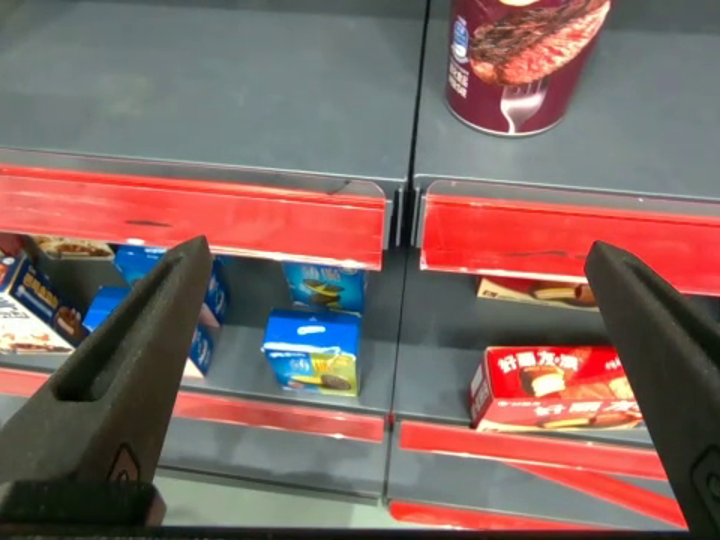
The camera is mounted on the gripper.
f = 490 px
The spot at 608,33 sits 32.0 centimeters from the camera.
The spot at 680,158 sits 26.7 centimeters from the camera.
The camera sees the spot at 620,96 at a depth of 29.1 centimeters.
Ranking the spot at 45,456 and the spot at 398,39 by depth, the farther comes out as the spot at 398,39.
